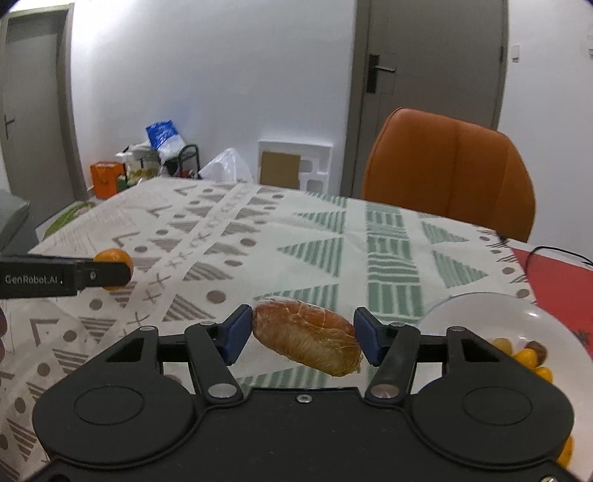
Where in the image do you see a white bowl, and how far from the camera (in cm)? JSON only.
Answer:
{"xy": [478, 307], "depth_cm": 19.9}

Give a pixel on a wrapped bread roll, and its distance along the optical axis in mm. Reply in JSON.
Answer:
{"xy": [305, 335], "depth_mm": 121}

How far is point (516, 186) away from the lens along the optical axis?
53.4cm

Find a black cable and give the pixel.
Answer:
(548,248)

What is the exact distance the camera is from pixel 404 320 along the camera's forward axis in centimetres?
23.1

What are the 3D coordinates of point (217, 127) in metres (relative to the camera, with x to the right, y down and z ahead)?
(-0.568, -0.769, 1.642)

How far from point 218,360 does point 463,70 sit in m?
1.68

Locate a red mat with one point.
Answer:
[556,281]

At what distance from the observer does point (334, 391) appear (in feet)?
0.19

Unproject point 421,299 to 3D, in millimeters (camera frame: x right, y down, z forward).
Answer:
(115, 54, 250)

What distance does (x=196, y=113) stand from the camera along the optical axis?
162.0 cm

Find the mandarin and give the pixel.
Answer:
[112,257]

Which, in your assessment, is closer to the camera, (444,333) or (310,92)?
(444,333)

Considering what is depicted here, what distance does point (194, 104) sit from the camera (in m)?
1.59

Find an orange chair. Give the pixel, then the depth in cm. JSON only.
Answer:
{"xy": [449, 171], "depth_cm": 60.4}

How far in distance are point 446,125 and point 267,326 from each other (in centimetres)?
68.3

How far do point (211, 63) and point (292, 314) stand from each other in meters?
1.85

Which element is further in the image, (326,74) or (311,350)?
(326,74)

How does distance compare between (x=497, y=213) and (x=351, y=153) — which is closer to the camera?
(x=497, y=213)

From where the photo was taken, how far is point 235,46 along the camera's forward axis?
1332 mm

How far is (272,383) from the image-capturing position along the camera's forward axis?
177 millimetres

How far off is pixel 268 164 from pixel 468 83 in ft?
4.23

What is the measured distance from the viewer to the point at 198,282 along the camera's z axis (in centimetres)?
25.1
